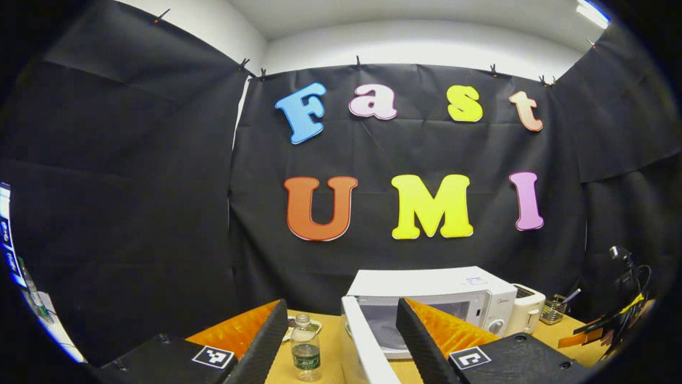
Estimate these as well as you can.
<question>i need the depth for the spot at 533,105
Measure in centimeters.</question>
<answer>I'd say 83.8 cm.</answer>
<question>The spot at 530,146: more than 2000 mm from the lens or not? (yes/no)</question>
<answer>no</answer>
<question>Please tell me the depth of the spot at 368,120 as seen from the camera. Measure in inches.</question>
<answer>The depth is 37.9 in.</answer>
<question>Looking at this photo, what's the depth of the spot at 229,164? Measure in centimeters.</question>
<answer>The depth is 90.2 cm.</answer>
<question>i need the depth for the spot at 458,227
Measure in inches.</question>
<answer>I'd say 32.0 in.</answer>
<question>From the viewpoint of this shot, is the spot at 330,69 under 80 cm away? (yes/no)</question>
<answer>no</answer>
